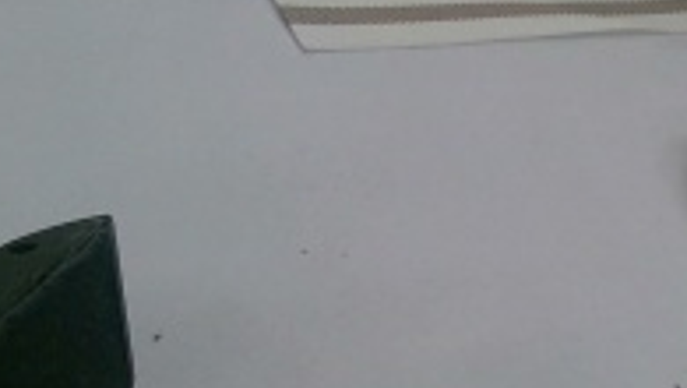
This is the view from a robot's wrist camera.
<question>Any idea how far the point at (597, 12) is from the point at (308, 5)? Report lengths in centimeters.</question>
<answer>12.3cm</answer>
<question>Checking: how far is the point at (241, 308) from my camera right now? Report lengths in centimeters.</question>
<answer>17.2cm</answer>
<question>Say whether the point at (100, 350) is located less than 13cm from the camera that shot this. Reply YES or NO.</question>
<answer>YES</answer>
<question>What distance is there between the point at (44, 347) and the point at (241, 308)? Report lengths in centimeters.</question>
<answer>9.7cm</answer>
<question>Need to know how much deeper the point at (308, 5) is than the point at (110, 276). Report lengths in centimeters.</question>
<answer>18.2cm</answer>
